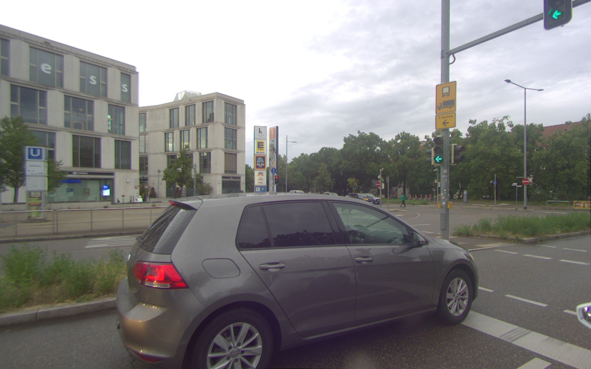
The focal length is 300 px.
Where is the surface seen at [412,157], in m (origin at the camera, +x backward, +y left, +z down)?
(-57.53, -21.87, -5.25)

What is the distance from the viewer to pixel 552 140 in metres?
41.8

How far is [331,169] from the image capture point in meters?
68.6

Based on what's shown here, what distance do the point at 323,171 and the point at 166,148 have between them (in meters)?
29.5

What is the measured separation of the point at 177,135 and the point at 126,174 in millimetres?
17162

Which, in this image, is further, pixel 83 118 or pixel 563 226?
pixel 83 118

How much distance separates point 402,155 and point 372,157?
605cm

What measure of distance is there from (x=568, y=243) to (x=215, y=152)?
147 feet

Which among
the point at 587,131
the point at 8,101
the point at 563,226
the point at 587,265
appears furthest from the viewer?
the point at 587,131

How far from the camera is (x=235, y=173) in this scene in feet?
169

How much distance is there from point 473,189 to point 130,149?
170ft

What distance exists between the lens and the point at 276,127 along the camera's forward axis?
39.3m

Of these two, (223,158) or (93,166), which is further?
(223,158)

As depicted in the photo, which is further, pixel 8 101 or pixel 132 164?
pixel 132 164

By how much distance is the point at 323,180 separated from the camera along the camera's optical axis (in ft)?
192

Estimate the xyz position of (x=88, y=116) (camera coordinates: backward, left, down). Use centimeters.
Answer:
(-4166, 2877, -926)

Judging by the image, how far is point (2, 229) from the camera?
1226 cm

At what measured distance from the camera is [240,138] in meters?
52.4

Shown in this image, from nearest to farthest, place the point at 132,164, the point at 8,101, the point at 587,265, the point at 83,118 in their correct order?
the point at 587,265
the point at 8,101
the point at 132,164
the point at 83,118

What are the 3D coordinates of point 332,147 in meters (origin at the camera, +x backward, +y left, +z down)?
(-72.31, -8.23, -8.98)

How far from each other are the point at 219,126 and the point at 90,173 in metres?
19.8

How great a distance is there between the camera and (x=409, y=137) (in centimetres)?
7035

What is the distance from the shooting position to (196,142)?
50822 millimetres
